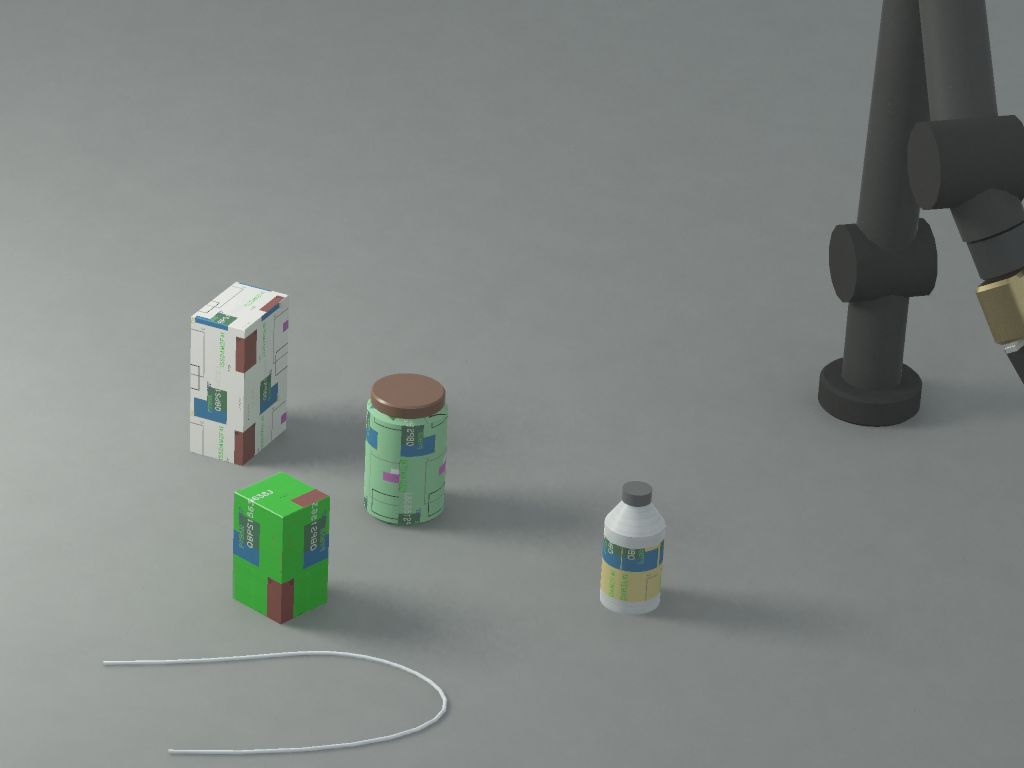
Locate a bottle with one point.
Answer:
(632, 553)

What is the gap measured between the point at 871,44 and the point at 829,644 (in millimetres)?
1590

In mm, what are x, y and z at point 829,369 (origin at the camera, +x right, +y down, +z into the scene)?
(355, -16, 4375)

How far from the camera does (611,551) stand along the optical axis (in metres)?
3.927

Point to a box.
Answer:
(280,547)

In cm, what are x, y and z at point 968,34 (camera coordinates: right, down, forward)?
(45.0, -34.4, 385.5)

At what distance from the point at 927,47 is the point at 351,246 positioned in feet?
3.358

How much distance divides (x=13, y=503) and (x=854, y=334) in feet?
3.099

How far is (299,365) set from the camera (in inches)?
173.26

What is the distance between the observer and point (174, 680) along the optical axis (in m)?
3.798

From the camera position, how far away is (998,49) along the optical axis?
5.326 meters

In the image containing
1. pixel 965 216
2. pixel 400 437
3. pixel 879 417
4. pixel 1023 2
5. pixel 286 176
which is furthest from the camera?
pixel 1023 2

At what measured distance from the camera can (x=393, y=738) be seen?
12.211 ft

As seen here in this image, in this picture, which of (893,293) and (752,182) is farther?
(752,182)

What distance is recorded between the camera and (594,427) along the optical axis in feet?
14.113

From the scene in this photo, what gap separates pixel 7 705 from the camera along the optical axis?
3.745 metres

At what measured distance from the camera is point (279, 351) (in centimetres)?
420.1

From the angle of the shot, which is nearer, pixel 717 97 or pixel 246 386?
pixel 246 386

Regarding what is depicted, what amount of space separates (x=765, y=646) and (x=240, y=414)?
64.0 centimetres
